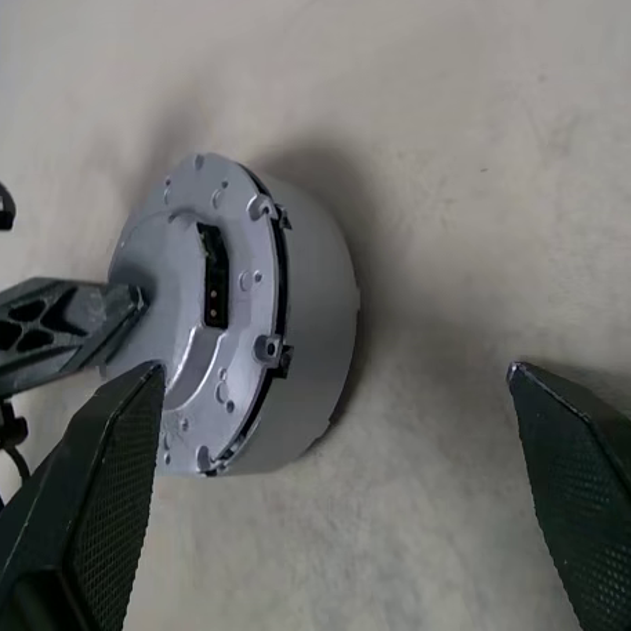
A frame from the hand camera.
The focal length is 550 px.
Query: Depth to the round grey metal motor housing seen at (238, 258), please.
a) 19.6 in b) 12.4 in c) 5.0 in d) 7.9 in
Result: c
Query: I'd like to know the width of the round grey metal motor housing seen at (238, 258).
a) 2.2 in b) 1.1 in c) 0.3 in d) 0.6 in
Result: a
